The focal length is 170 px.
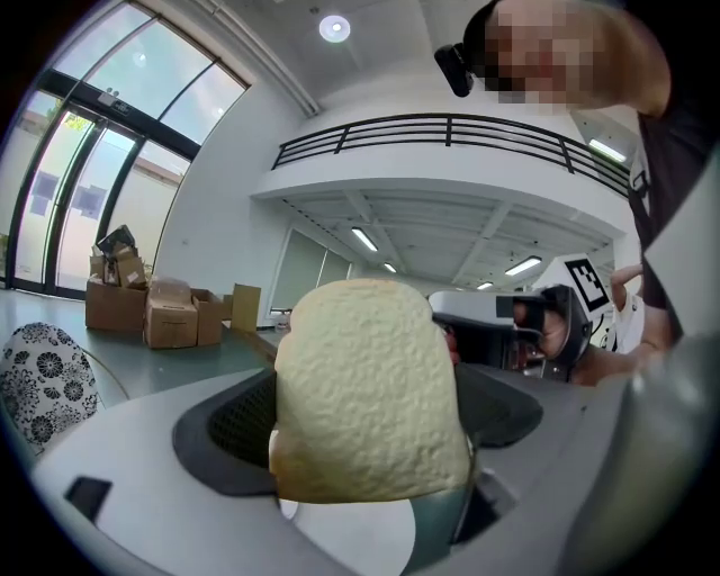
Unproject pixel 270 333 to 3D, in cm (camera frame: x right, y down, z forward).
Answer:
(-208.2, 107.1, 352.7)

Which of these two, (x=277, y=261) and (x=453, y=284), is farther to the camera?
(x=453, y=284)

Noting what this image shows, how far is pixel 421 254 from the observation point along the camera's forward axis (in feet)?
14.373

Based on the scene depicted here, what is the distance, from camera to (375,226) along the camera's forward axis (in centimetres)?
315.2

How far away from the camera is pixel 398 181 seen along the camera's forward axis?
61.10 inches

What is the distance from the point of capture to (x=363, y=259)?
702.7cm

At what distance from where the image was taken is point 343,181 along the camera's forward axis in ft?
5.857

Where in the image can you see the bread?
[366, 395]

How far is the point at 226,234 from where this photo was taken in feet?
7.911

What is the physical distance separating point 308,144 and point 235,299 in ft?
10.288

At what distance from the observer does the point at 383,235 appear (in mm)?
3555

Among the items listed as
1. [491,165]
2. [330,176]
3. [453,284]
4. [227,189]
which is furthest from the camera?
[453,284]

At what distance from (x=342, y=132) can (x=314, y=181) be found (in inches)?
50.28

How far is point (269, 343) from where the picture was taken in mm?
2784

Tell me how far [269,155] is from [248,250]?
1.928 meters

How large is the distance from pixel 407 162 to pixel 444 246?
2.367 meters

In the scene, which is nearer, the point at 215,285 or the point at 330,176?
the point at 330,176

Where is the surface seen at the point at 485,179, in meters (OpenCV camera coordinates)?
(1.101, -0.960, 1.171)
